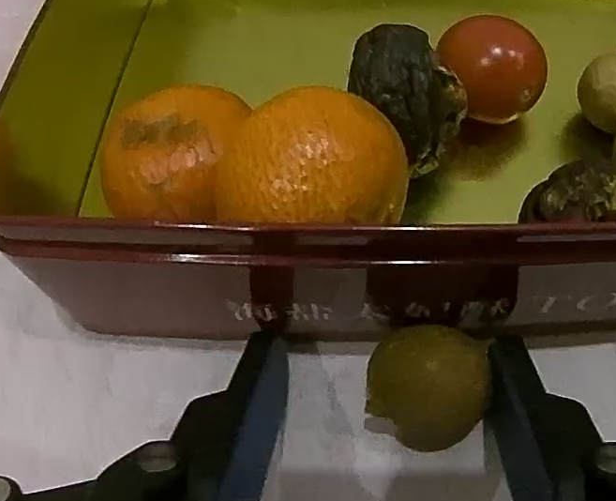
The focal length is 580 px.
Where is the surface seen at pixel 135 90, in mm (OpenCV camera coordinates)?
(-57, -50, 175)

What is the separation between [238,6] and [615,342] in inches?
6.36

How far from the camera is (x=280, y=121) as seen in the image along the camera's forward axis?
9.9cm

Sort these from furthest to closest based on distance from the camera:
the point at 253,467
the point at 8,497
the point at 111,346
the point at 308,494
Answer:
the point at 111,346, the point at 308,494, the point at 253,467, the point at 8,497

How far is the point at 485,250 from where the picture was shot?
0.289 ft

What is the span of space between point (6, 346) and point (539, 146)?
15.7 cm

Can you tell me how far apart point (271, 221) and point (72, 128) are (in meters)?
0.082

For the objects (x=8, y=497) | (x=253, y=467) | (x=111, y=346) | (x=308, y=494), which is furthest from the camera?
(x=111, y=346)

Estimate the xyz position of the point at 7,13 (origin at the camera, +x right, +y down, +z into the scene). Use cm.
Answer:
(-13.2, -9.6, 20.8)

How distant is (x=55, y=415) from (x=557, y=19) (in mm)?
196

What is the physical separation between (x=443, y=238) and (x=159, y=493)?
5.7 cm

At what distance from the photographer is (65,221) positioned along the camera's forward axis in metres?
0.094

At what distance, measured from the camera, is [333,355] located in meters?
0.130

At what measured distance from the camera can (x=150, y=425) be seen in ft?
0.415

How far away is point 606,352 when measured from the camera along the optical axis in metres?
0.121

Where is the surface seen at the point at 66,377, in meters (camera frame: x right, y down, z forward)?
(-0.061, 0.032, 0.133)

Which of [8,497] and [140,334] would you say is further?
[140,334]

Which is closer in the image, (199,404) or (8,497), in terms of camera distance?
(8,497)

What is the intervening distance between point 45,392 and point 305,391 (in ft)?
0.216

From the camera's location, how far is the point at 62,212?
0.143 m

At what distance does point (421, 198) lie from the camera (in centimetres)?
14.6

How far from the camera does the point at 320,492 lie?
4.57 inches

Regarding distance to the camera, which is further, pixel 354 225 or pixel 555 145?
pixel 555 145
